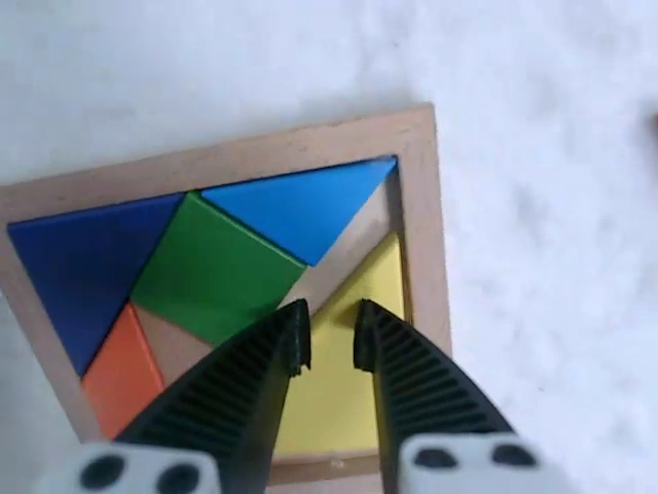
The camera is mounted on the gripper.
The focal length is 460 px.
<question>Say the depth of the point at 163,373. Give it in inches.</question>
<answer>About 5.7 inches.</answer>
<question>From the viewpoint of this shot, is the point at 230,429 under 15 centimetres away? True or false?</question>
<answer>True.</answer>
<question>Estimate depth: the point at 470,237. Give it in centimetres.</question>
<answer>About 12.8 centimetres.</answer>
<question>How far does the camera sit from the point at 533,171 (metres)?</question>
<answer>About 0.119 metres.</answer>
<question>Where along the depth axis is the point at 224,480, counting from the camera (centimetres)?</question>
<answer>About 7.4 centimetres.</answer>
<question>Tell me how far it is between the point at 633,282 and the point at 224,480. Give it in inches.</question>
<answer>About 4.7 inches.</answer>
